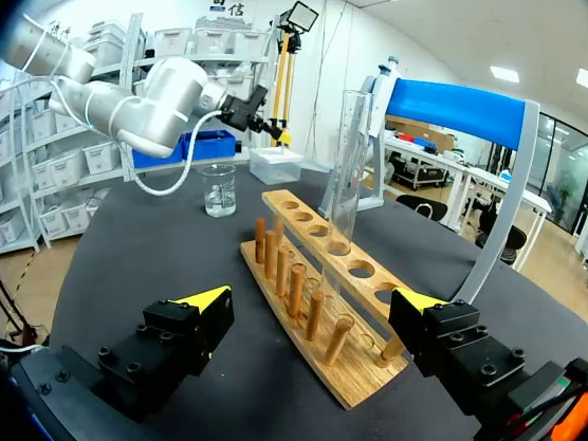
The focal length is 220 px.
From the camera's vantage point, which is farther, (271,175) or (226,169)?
(271,175)

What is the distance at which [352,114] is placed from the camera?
13.1 centimetres

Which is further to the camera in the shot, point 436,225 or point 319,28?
point 319,28

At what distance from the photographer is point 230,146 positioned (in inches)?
64.36

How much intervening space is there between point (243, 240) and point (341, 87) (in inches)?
111.39

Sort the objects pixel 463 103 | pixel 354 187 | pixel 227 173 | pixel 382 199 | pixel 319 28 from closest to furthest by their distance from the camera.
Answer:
pixel 354 187 → pixel 463 103 → pixel 227 173 → pixel 382 199 → pixel 319 28

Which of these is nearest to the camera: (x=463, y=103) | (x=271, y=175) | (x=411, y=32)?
(x=463, y=103)

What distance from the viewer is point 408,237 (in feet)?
1.19

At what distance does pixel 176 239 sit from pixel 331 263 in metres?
0.27

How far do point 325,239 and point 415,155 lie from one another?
6.012 feet

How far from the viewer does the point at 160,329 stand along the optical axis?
0.07 m

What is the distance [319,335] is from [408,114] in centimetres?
30.9

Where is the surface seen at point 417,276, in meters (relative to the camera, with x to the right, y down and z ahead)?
(0.172, 0.081, 0.273)

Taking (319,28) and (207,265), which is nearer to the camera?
(207,265)

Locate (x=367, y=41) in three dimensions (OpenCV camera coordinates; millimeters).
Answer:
(972, -2511, 2259)

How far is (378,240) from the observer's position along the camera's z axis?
1.162ft

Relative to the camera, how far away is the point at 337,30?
6.621 ft

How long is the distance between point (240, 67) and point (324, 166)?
4.098 feet

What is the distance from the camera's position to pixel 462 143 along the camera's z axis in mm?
4284

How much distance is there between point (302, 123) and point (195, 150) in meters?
1.43

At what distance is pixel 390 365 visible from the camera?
151 mm

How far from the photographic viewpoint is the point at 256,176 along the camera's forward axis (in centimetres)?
58.6

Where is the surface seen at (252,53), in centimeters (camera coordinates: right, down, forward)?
(-37.0, -133.0, 140.4)
